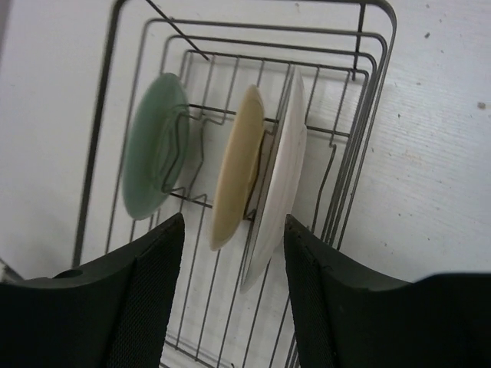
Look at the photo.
Question: Seen from the wrist camera, is moving the white plate seen at 281,191 toward the teal plate seen at 159,134 a move to the right or to the left?
Answer: Left

Question: Can you say whether the rack seen at 213,57 must move left to come in line with the gripper, which is not moving?
Answer: No

Question: In this photo, which way must the white plate seen at 281,191 travel vertically to reach the teal plate seen at 159,134: up or down?
Answer: Up

Question: Suppose the white plate seen at 281,191 doesn't move. Would the rack seen at 213,57 have to travel farther from the camera or closer to the camera to reach it?
Answer: Closer

Question: versus the teal plate seen at 159,134, is the white plate seen at 281,191 farther or closer in camera depth?
Answer: Closer

